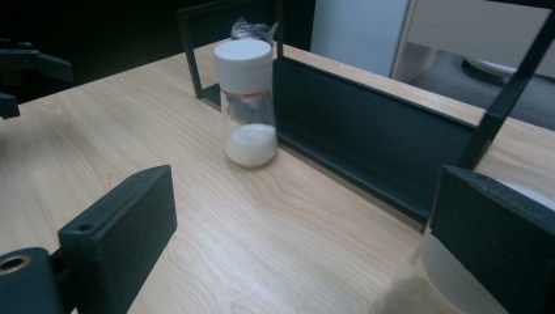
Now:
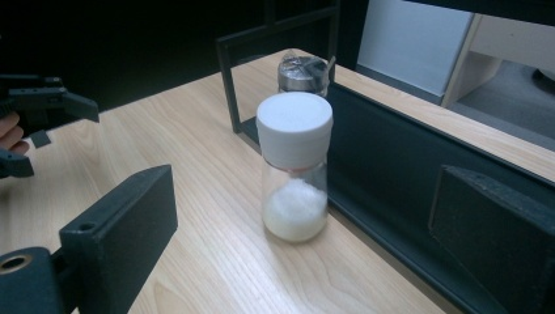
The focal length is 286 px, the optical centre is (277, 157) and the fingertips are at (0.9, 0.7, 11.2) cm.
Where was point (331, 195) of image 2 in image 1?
[281, 133]
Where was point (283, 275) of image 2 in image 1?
[244, 190]
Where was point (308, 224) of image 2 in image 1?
[261, 148]
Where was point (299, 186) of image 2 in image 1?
[253, 125]
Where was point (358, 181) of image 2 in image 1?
[303, 123]
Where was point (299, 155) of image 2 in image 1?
[247, 80]
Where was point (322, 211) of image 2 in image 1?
[272, 138]
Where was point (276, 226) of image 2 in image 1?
[236, 153]
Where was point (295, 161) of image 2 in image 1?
[244, 86]
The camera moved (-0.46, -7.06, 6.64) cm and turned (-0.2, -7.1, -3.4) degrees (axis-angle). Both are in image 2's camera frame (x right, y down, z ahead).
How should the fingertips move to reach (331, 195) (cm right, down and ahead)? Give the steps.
Match in image 1: (281, 133)
Lens distortion: small
Corrected for the turn = (281, 133) rotated by (0.2, 7.1, 3.4) degrees = (318, 133)
Disparity in y = 133 - 195 = -62 px
Pixels from centre = 133 - 157 = -24 px
Depth = (focal length * move down - pixels from centre * move ahead) / disparity = (286 * (-7.06) - (-24) * 6.64) / (-62) = (-2019.16 - (-159.36)) / (-62) = -1859.8 / (-62) = 30.0 cm
Right of the camera = (x - centre x) * depth / focal length = (331 - 277) * 30.0 / 286 = 5.7 cm
Down from the camera = (y - centre y) * depth / focal length = (195 - 157) * 30.0 / 286 = 4.0 cm
Offset = (right, down, depth) - fingertips = (5.7, 4.0, 30.0) - (0.9, 0.7, 11.2) = (4.8, 3.3, 18.8) cm
Would the fingertips close on that exact spot? no
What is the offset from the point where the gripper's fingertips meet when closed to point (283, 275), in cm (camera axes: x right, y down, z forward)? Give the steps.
Match in image 1: (244, 190)
Lens distortion: small
Corrected for the turn = (244, 190) rotated by (0.2, 7.1, 3.4) degrees = (278, 188)
Disparity in y = 188 - 275 = -87 px
Pixels from centre = 188 - 157 = 31 px
Depth = (focal length * move down - pixels from centre * move ahead) / disparity = (286 * (-7.06) - 31 * 6.64) / (-87) = (-2019.16 - 205.84) / (-87) = -2225 / (-87) = 25.6 cm
Right of the camera = (x - centre x) * depth / focal length = (283 - 277) * 25.6 / 286 = 0.5 cm
Down from the camera = (y - centre y) * depth / focal length = (275 - 157) * 25.6 / 286 = 10.6 cm
Offset = (right, down, depth) - fingertips = (0.5, 10.6, 25.6) - (0.9, 0.7, 11.2) = (-0.4, 9.9, 14.4) cm
Would the fingertips close on that exact spot? no
